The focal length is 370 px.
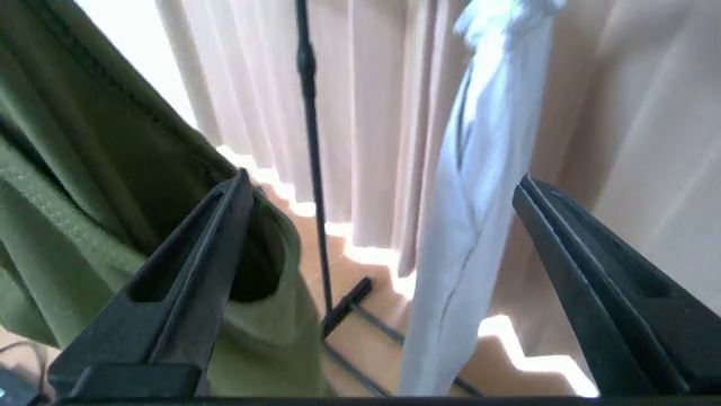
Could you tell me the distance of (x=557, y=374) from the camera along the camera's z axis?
99.0 centimetres

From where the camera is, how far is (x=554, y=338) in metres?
0.949

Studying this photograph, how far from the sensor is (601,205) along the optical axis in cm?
62.4

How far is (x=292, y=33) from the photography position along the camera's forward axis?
31.36 inches

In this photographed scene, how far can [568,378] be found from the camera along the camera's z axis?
0.975 m

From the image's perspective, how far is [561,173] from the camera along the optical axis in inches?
25.15

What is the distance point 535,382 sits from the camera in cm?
98.3
